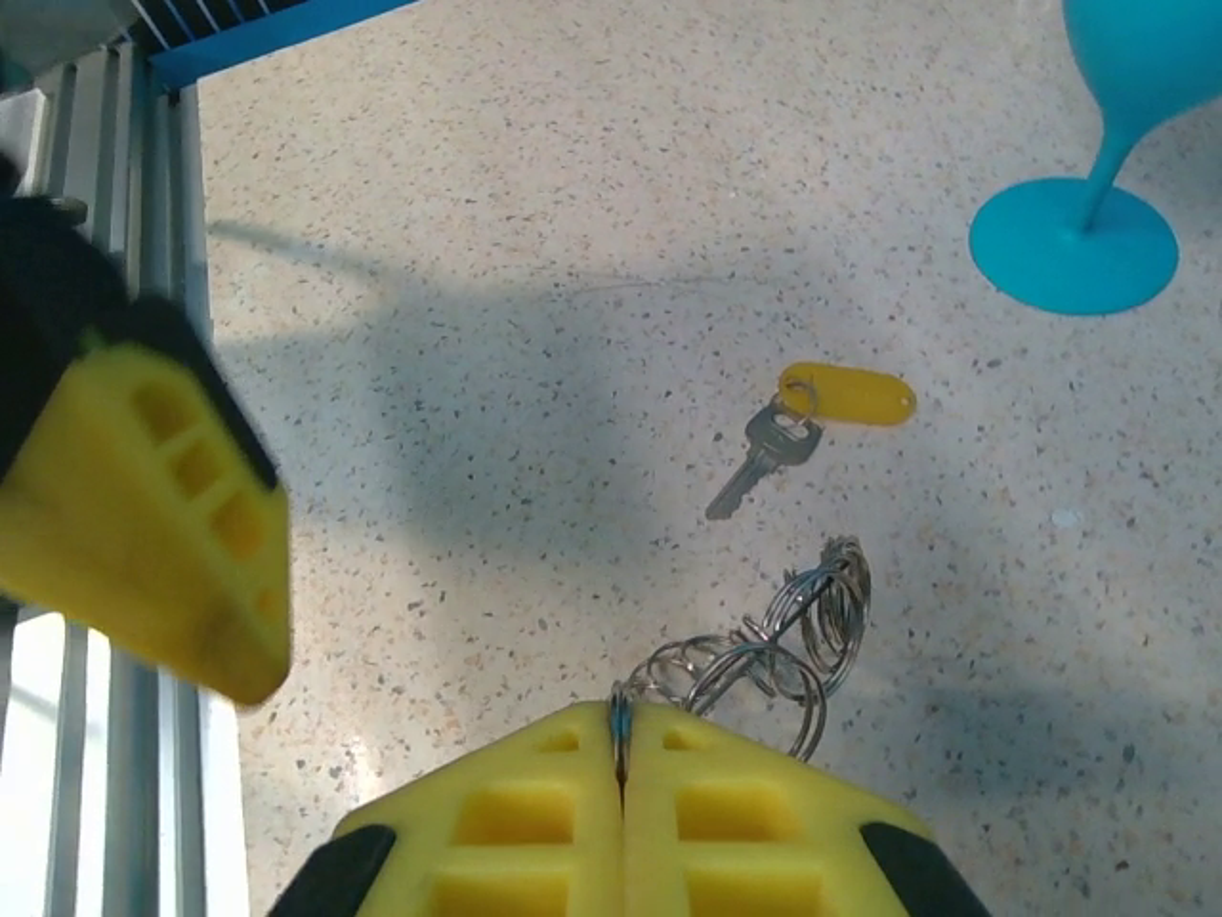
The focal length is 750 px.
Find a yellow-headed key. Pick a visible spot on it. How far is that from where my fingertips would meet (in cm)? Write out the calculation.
Where the fingertips would meet: at (625, 744), depth: about 9.3 cm
Yellow-headed key: at (814, 411), depth: about 27.3 cm
Forward = object depth - fingertip depth = 27.3 - 9.3 = 18.0 cm
Right of the fingertips: about 7.2 cm
Down from the fingertips: about -5.5 cm
Distance = sqrt(forward^2 + right^2 + down^2) = sqrt(18.0^2 + 7.2^2 + (-5.5)^2) = 20.2 cm
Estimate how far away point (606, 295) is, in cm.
32.1
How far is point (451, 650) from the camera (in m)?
0.252
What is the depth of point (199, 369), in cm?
13.2
